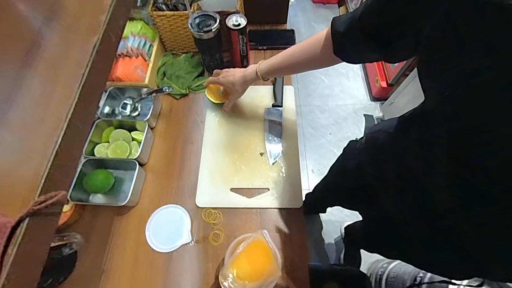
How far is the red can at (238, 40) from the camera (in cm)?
64.5
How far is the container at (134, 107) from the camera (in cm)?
60.7
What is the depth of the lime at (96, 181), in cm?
53.2
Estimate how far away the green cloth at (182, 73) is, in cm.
66.5
